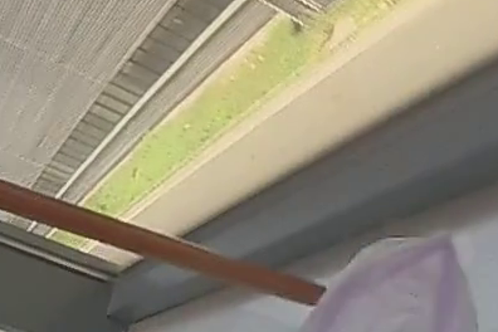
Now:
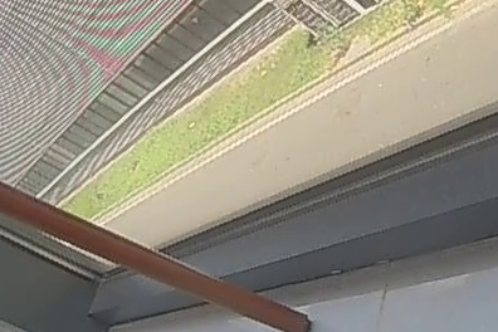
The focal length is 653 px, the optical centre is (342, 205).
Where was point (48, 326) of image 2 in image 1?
out of view
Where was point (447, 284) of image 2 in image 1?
[457, 238]
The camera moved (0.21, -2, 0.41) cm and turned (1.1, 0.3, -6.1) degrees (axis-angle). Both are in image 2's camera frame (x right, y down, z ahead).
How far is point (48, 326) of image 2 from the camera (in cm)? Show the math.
In image 1: out of view, so can't triangulate
Estimated depth ~ 115.1 cm
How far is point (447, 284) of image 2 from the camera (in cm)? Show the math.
In image 1: (457, 238)
Lens distortion: small
With the camera's turn undone = (457, 238) rotated by (-1.1, -0.3, 6.1) degrees = (449, 262)
Parallax in y = 262 - 284 = -22 px
Pixels from centre = 262 - 205 = 57 px
Depth = (focal length * move down - pixels from centre * move ahead) / parallax = (653 * (-2) - 57 * 0.41) / (-22) = (-1306 - 23.37) / (-22) = -1329.37 / (-22) = 60.4 cm
